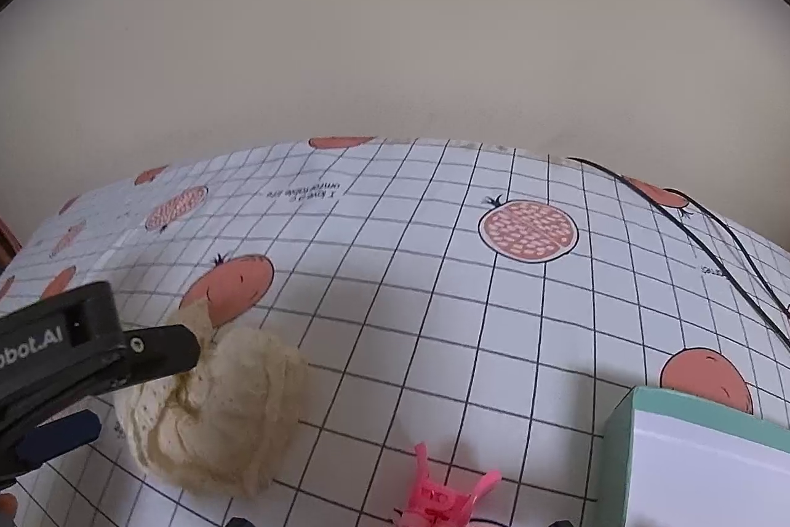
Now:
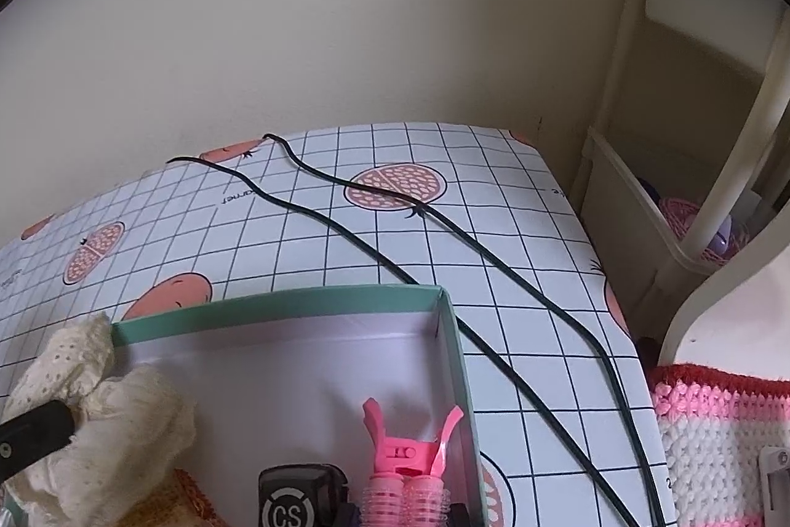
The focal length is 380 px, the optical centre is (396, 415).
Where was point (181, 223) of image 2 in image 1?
[670, 271]
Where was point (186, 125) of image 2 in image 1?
[593, 129]
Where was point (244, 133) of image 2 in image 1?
[647, 173]
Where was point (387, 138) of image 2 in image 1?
[782, 265]
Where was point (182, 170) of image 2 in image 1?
[610, 185]
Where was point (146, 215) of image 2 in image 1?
[603, 224]
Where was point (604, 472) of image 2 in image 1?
out of view
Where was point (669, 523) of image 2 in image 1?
out of view
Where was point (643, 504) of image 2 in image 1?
out of view
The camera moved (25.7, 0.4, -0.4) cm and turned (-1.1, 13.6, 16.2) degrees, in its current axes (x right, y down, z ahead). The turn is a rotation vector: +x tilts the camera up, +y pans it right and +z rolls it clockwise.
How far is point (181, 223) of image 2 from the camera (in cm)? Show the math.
In image 1: (670, 271)
Lens distortion: too large to triangulate
Depth by eye ≈ 22.1 cm
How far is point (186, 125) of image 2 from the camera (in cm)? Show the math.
In image 1: (593, 129)
Lens distortion: too large to triangulate
Depth by eye ≈ 25.8 cm
